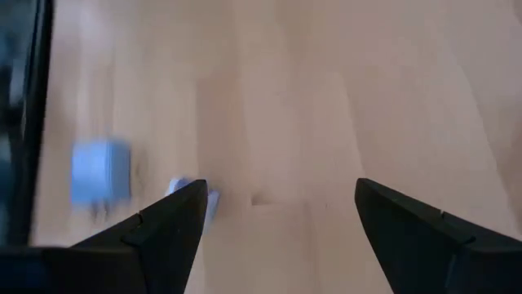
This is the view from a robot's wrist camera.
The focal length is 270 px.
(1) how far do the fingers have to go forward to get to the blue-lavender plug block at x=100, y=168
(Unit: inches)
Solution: About 4.6 inches.
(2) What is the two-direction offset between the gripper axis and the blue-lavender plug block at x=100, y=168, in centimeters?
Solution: Shift 15.3 centimeters left and 4.5 centimeters down.
